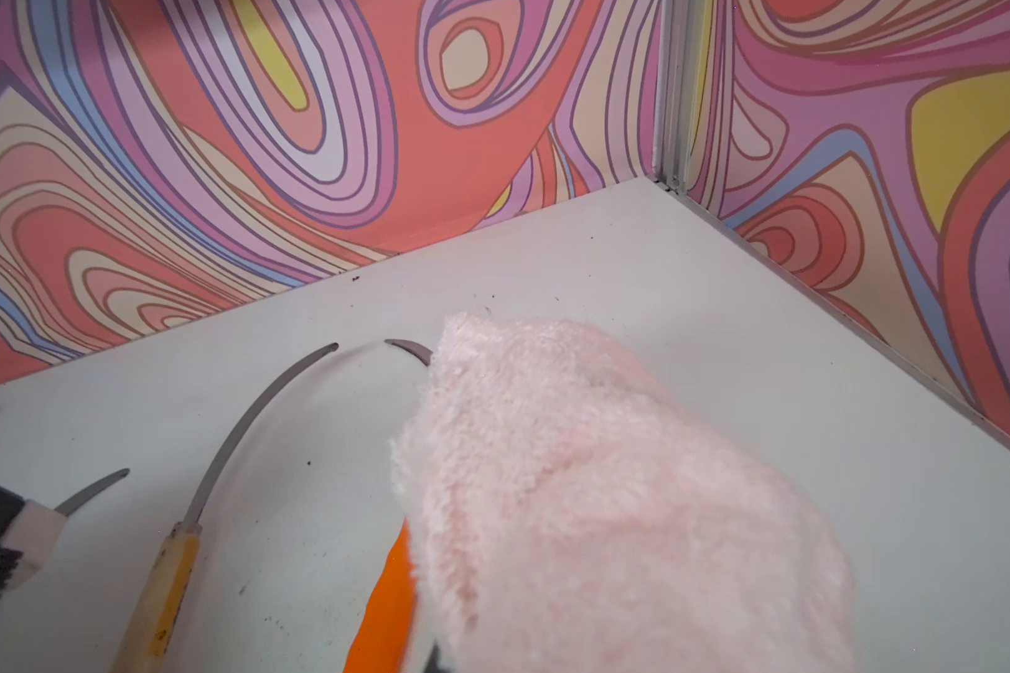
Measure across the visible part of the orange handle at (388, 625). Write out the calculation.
True size ≈ 2.9 cm
Endpoints: (364, 616), (408, 633)
Size in the image = sqrt((408 - 364)^2 + (633 - 616)^2) = 47 px
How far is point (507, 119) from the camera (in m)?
0.538
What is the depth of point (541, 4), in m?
0.477
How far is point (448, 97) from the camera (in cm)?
50.6
